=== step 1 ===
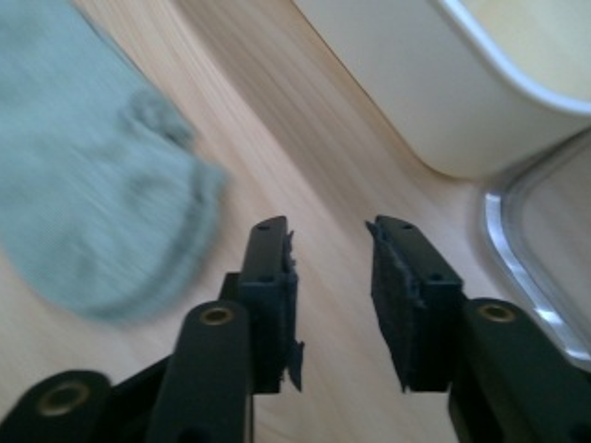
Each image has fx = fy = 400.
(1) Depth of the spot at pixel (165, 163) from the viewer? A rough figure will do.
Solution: The depth is 17 centimetres.
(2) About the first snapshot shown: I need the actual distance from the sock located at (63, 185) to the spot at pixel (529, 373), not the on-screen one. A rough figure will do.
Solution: I'd say 17 centimetres.
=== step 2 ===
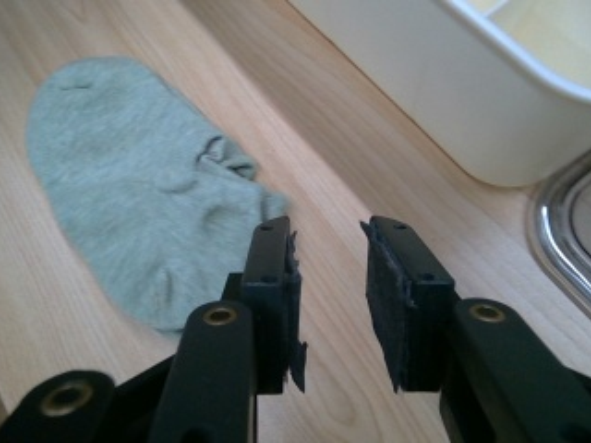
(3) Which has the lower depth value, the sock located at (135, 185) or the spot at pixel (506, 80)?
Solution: It looks like the spot at pixel (506, 80) is nearer.
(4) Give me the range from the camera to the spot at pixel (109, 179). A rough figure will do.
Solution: 20 centimetres.
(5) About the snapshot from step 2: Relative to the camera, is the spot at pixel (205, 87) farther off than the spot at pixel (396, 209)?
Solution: yes
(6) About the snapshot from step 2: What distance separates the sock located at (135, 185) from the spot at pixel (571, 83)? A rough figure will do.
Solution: Somewhere around 17 centimetres.
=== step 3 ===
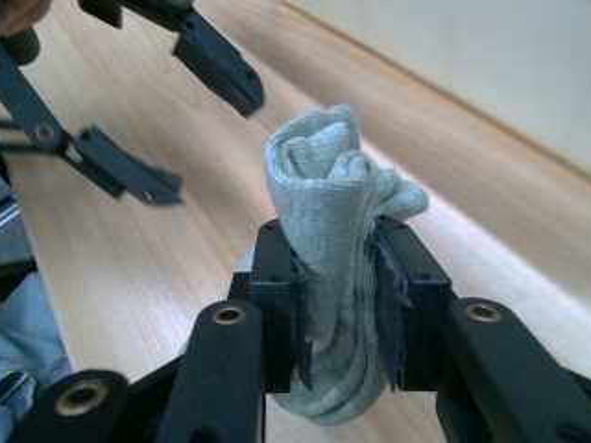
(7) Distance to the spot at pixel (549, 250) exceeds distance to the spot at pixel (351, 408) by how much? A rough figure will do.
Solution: I'd say 5 centimetres.
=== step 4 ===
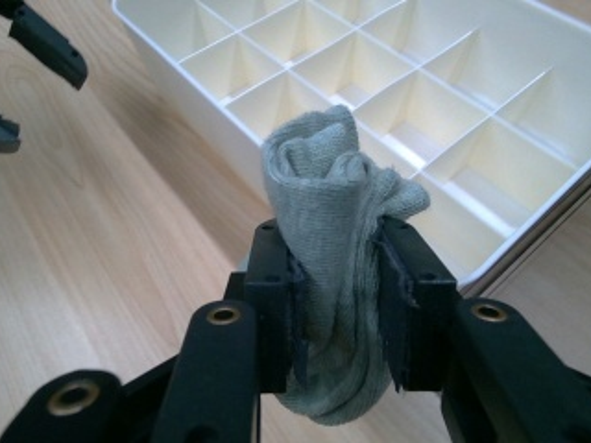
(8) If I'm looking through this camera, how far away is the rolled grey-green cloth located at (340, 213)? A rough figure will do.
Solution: About 9 centimetres.
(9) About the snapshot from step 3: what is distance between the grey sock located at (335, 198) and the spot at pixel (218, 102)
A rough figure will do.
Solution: Close to 18 centimetres.
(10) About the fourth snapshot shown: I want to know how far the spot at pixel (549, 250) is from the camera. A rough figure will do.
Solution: 24 centimetres from the camera.
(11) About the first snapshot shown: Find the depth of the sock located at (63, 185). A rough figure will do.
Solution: I'd estimate 16 centimetres.
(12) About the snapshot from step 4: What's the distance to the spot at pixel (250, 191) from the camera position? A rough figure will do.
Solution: About 28 centimetres from the camera.
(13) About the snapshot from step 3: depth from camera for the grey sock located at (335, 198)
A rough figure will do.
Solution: The grey sock located at (335, 198) sits about 8 centimetres away.
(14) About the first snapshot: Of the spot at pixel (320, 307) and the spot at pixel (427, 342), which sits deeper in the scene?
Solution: Probably the spot at pixel (320, 307).
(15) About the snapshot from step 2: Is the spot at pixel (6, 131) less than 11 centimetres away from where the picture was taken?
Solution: no
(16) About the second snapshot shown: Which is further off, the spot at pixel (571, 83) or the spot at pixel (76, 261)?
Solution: The spot at pixel (76, 261) is the farther one.
